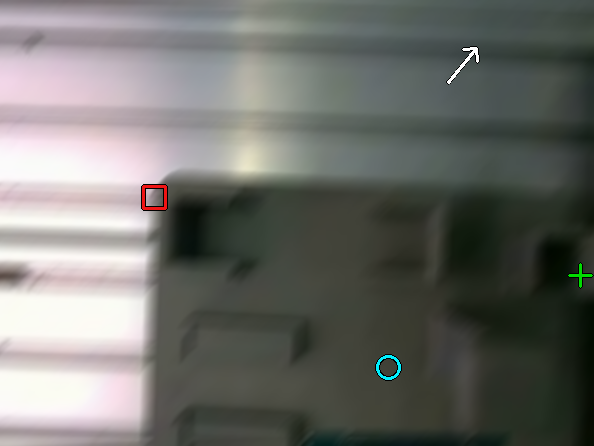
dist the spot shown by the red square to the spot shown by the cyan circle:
142mm
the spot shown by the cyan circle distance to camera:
341mm
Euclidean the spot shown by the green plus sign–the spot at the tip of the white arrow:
126mm
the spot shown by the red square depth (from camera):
351mm
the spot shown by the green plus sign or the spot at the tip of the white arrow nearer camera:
The spot shown by the green plus sign
